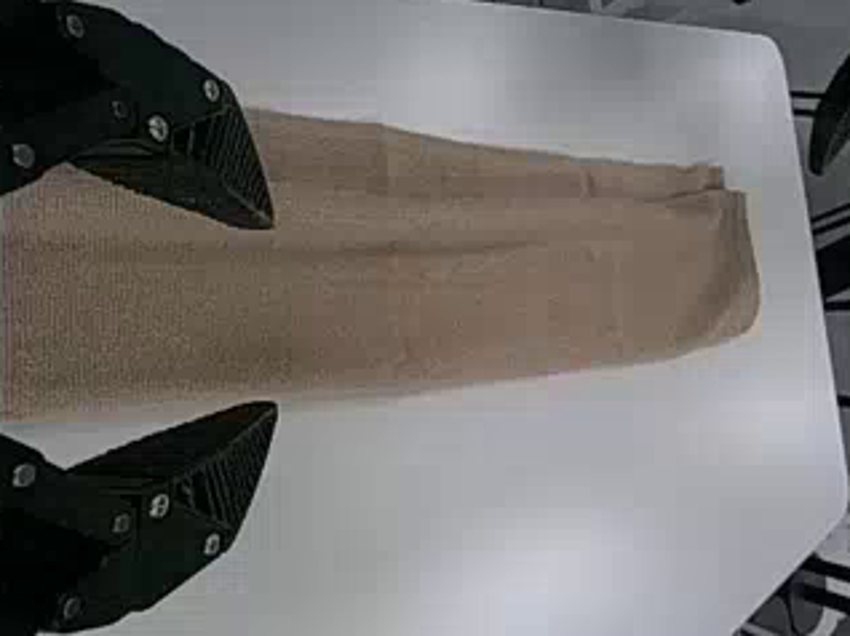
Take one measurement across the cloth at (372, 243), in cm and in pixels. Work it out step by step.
Actual size ≈ 16.7 cm
Edge pixels: (364, 124), (383, 391)
Size in the image = √((383 - 364)² + (391 - 124)²) = 268 px
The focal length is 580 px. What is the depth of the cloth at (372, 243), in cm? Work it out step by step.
Distance from the camera = focal length × actual size / size in the image = 580 × 16.7 / 268 = 36.1 cm
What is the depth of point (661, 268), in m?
0.520
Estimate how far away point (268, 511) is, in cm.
32.8
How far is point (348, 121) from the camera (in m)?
0.361
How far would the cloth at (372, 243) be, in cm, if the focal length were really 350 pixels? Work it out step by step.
Distance from the camera = focal length × actual size / size in the image = 350 × 16.7 / 268 = 21.8 cm
